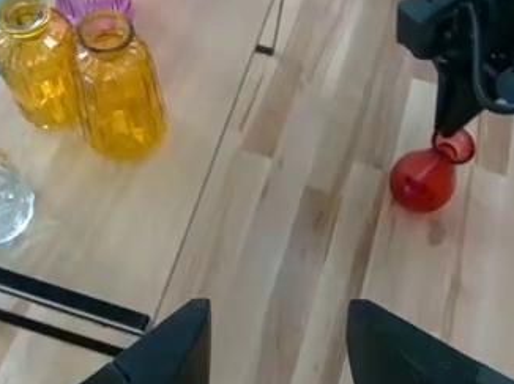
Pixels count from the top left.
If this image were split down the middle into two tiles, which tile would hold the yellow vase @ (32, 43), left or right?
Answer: left
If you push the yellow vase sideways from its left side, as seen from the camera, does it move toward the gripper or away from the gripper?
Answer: toward the gripper
